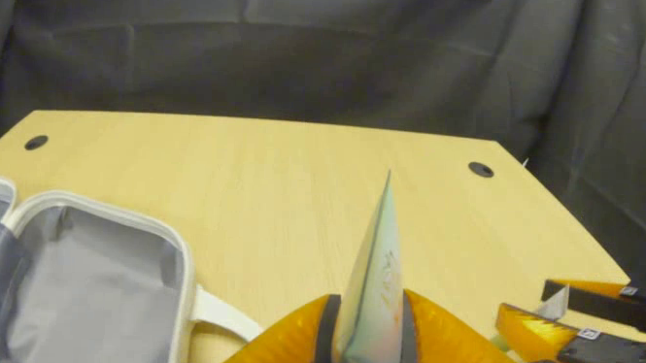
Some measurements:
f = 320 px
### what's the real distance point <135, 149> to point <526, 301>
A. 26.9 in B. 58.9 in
A

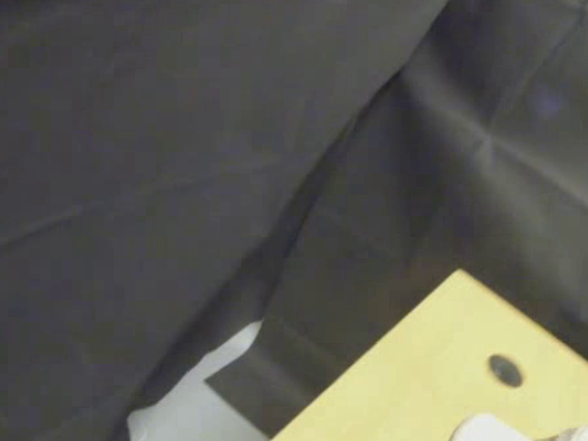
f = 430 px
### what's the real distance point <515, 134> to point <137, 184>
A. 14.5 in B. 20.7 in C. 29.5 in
C

